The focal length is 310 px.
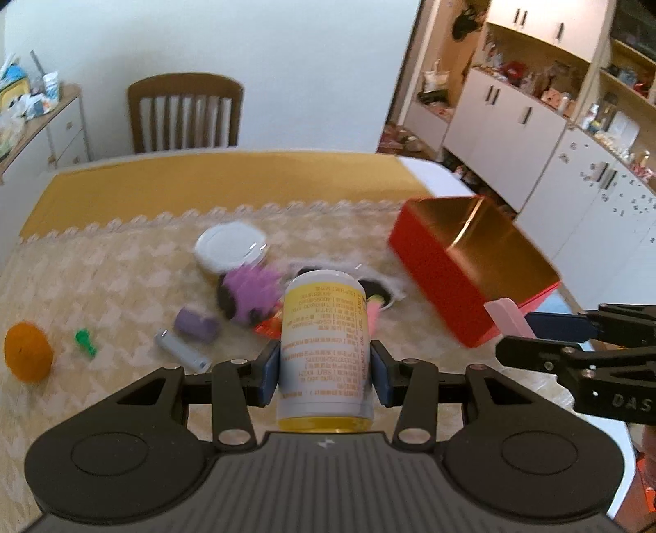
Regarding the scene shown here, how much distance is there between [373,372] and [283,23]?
3.825 feet

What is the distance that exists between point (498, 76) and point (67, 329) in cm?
275.9

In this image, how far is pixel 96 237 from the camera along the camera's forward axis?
304mm

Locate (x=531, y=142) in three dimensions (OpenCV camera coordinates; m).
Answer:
(1.404, -0.892, 1.590)

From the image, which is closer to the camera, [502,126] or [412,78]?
[502,126]

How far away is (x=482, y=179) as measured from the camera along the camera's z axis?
2167 millimetres

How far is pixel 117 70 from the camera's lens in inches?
27.70

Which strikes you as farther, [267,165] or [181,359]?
[267,165]

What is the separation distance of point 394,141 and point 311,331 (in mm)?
2920

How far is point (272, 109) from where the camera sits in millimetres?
1068

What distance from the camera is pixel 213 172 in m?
0.432

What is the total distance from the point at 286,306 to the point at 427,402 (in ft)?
0.295

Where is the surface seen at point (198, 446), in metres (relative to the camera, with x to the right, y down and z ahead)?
(-0.027, 0.037, 0.054)

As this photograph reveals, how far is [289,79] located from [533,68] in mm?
2080

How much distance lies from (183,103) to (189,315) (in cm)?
97.3

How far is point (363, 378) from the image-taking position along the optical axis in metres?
0.123

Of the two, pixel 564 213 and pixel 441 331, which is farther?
pixel 564 213

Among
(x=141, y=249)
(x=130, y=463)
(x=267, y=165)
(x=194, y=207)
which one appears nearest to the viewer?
(x=130, y=463)

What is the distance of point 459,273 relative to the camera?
0.289 metres

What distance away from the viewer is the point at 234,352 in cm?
25.3

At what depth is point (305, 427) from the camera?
0.111 m

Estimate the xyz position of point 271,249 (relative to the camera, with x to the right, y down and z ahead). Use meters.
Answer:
(-0.060, -0.027, 0.345)

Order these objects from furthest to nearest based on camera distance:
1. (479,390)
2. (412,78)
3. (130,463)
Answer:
(412,78) > (479,390) > (130,463)
